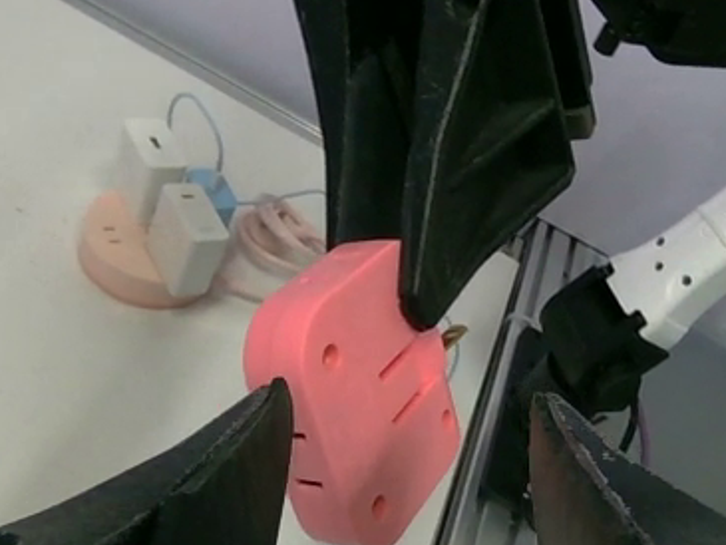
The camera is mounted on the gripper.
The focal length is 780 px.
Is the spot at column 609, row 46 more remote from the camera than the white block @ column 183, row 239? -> nope
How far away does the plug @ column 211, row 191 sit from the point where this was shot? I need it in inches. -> 22.5
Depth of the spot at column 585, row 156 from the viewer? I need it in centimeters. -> 80.6
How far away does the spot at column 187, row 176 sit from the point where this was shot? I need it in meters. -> 0.581
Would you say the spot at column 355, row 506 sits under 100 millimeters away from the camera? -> nope
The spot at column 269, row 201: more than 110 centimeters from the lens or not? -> nope
